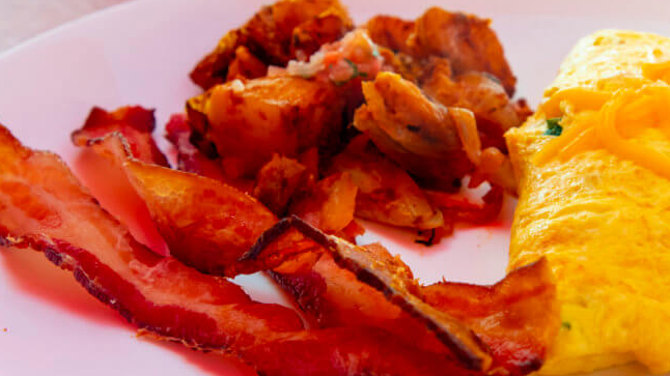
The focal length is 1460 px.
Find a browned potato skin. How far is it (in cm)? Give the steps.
Location: (274, 37)
Edge pixels: (191, 78), (343, 5)
Size in pixels = √((343 - 191)² + (78 - 5)²) = 169 px
True size ≈ 5.2 cm
Distance from the camera = focal length · true size / size in pixels = 1460 · 5.2 / 169 = 44.9 cm
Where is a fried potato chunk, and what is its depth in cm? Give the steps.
Location: (266, 119)
Edge pixels: (191, 125), (341, 111)
Size in pixels = √((341 - 191)² + (125 - 111)²) = 151 px
True size ≈ 4.3 cm
Distance from the camera = focal length · true size / size in pixels = 1460 · 4.3 / 151 = 41.6 cm
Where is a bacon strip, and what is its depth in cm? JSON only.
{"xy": [201, 299], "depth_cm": 34.5}
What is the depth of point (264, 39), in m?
0.447
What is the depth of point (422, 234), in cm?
39.8
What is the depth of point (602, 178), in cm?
37.0
